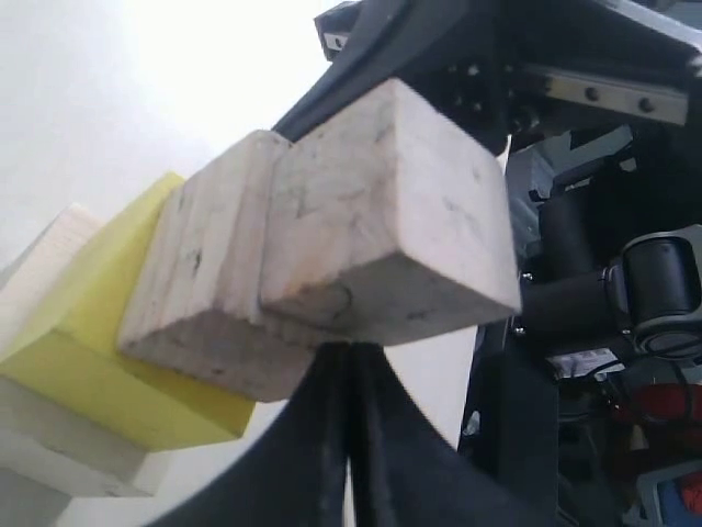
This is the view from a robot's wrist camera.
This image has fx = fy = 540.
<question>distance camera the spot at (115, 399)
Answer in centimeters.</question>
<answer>15.8 centimeters</answer>
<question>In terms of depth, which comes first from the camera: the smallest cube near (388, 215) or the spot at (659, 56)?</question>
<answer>the smallest cube near (388, 215)</answer>
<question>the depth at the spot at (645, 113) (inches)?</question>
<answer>6.3 inches</answer>
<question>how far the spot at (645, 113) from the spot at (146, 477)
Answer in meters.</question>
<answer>0.200 meters</answer>
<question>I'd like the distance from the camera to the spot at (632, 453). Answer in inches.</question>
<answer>86.2 inches</answer>
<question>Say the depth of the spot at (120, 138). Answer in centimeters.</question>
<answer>31.2 centimeters</answer>
